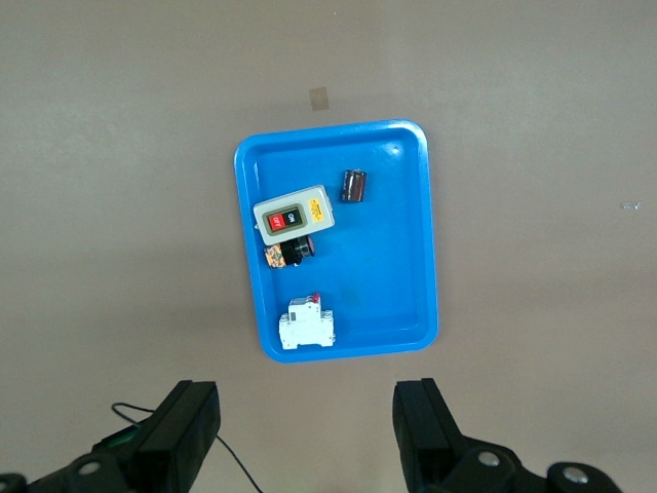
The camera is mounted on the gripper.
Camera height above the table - 582 mm
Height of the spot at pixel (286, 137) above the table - 25 mm
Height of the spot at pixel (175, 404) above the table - 422 mm
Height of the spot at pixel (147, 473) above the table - 455 mm
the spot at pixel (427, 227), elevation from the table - 29 mm
